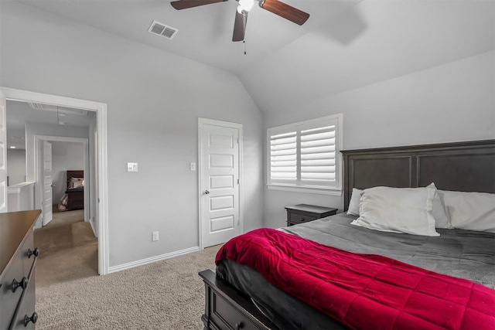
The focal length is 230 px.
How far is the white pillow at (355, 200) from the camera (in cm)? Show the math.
Endpoints: (358, 188), (352, 215)
Physical size ≈ 31.1 cm
Size in the image = √((358 - 352)² + (215 - 188)²) = 28 px
Distance = focal length · physical size / size in the image = 230 · 31.1 / 28 = 255.5 cm
